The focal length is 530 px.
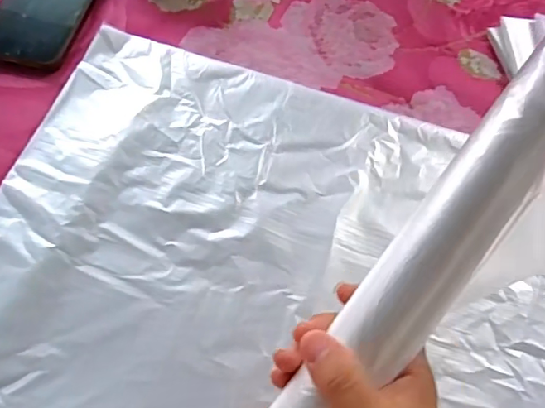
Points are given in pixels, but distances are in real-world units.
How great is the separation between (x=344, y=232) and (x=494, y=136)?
0.507 ft

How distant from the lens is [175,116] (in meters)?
0.43

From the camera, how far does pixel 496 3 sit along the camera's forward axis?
0.48 metres

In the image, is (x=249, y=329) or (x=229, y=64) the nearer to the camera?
(x=249, y=329)

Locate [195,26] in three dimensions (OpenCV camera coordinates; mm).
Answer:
(-67, -158, 469)

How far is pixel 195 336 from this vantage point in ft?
1.19

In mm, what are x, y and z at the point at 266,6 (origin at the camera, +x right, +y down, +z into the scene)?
(-5, -182, 479)

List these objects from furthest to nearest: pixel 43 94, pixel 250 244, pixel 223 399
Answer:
pixel 43 94
pixel 250 244
pixel 223 399

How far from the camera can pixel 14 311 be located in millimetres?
368

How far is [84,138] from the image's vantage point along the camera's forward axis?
0.42 meters

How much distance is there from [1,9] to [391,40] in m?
0.34

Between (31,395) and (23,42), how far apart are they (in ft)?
0.92

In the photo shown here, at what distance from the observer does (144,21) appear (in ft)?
1.55

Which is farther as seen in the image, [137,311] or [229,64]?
[229,64]

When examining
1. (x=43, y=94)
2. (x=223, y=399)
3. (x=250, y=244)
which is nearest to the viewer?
(x=223, y=399)

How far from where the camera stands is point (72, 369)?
35.5 centimetres

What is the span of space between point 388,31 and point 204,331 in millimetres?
300

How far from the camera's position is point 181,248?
1.264 feet

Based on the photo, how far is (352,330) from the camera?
0.26m

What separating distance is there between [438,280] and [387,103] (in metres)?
0.22

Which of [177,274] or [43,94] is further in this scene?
[43,94]

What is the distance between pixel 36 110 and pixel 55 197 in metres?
0.09

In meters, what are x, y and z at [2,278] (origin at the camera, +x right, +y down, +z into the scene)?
(-0.178, 0.048, 0.375)
